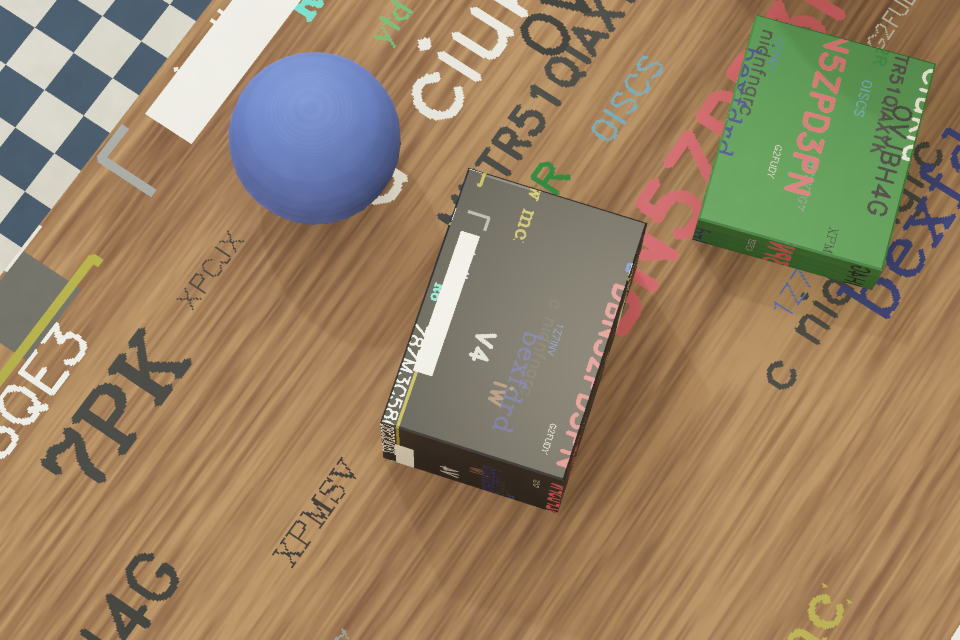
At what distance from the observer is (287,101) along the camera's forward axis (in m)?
0.96

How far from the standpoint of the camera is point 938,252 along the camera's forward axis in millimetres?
1017

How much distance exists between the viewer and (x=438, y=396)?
93.8 cm

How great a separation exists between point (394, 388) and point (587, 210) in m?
0.10

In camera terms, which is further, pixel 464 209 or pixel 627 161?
pixel 627 161

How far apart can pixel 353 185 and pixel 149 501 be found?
0.14 m

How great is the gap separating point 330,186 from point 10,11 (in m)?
0.79

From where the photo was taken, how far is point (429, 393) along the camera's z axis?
3.080 ft

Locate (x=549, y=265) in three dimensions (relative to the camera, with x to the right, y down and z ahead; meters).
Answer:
(0.026, -0.020, 0.954)

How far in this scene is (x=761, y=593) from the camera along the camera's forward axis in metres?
0.98

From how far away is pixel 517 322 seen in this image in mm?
947

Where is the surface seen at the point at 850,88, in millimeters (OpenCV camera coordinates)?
(146, -91, 1008)

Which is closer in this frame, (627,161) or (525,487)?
(525,487)

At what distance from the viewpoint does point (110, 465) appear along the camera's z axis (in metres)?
0.99

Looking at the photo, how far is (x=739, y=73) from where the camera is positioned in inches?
39.77

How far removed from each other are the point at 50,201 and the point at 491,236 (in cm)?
76.0
